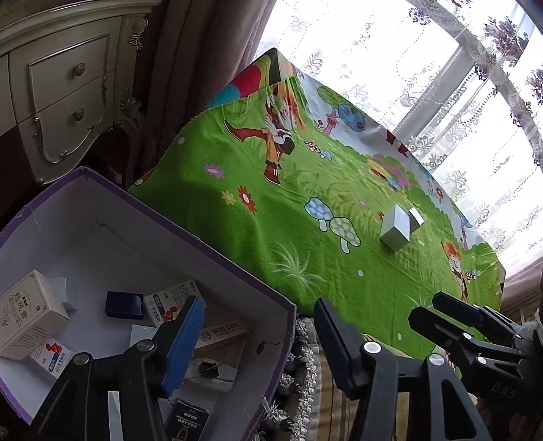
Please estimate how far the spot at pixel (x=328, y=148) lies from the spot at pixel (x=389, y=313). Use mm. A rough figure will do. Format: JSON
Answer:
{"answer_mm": 358}
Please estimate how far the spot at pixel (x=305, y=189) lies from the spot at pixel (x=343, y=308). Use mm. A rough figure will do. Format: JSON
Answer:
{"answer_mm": 182}
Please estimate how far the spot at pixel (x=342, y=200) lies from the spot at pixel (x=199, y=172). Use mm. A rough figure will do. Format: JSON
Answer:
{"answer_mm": 241}
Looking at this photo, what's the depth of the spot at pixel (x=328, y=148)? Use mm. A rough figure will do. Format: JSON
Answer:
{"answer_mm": 490}
